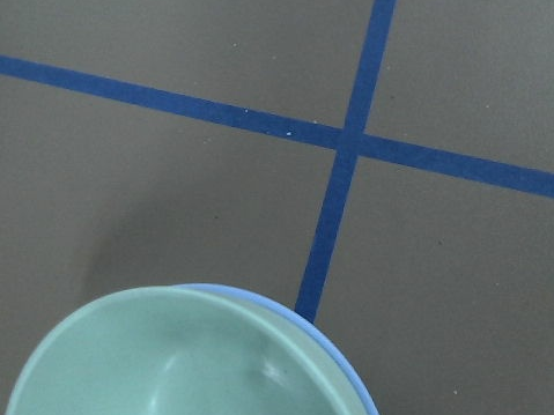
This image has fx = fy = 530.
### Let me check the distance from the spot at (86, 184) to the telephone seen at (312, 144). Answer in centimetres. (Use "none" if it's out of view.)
none

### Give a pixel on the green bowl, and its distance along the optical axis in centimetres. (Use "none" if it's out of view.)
(175, 397), 22.8 centimeters

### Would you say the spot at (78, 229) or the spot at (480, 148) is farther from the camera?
The spot at (78, 229)

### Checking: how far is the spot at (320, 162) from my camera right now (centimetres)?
23.9 centimeters

